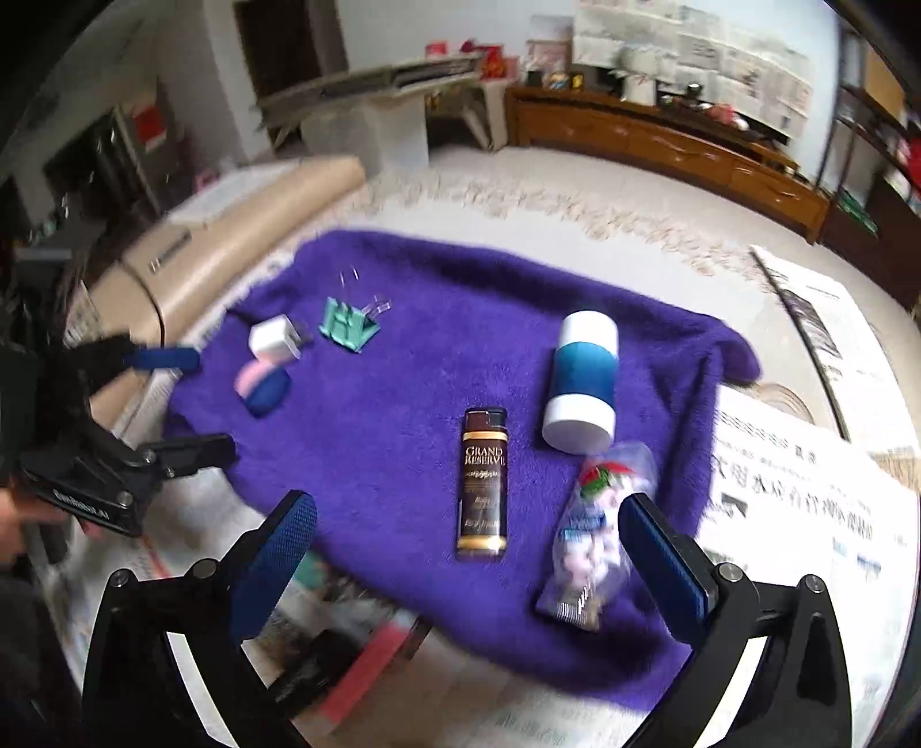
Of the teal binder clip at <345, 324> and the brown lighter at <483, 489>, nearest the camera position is the brown lighter.
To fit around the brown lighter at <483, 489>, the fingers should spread 2.3 cm.
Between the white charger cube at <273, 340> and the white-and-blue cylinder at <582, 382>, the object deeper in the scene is the white charger cube.
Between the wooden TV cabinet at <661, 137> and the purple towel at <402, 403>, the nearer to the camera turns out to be the purple towel.
